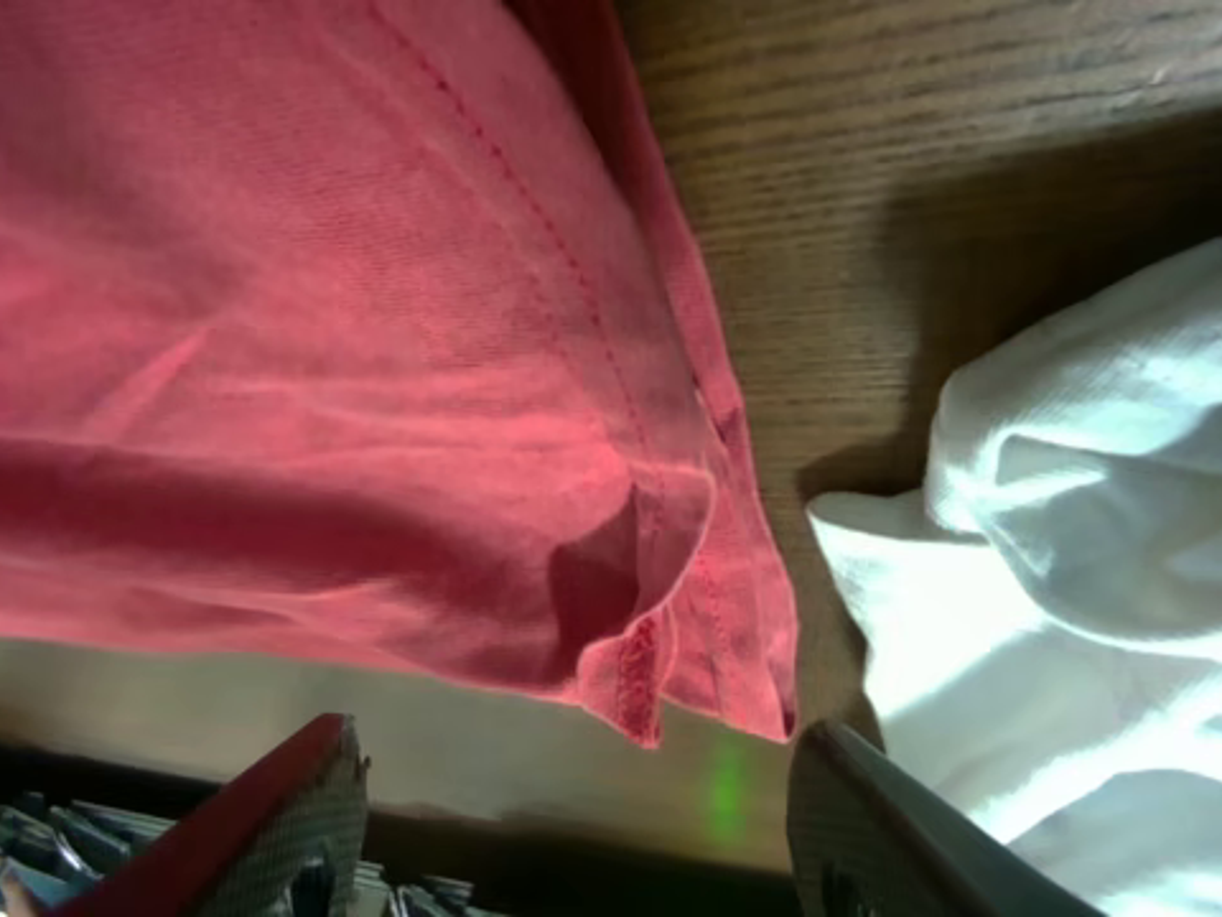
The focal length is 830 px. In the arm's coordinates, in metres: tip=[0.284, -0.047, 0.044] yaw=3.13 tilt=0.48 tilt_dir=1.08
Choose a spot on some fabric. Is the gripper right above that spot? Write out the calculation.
Fabric: at (1123, 587)
Going straight down, the gripper lands at: (646, 479)
Offset right in the image ≈ 0.058 m
Offset up in the image ≈ 0.014 m (measured in the arm's xy plane; from this camera angle, the point appears below the landing spot)
Image right, in the arm's axes = (cos(yaw), sin(yaw)) = (cos(3.13), sin(3.13)) = (-1.000, 0.012)
Image up, in the arm's axes = (-sin(yaw), cos(yaw)) = (-0.012, -1.000)
Move = offset right × image right + offset up × image up = 0.058 × (-1.000, 0.012) + 0.014 × (-0.012, -1.000) = (-0.058, -0.013) m
New position = tip + move = (0.284, -0.047) + (-0.058, -0.013) = (0.226, -0.060) m
Distance to move = √((-0.058)² + (-0.013)²) = 0.059 m
Lined up (within 0.02 m)? 0.059 ≥ 0.02, so no
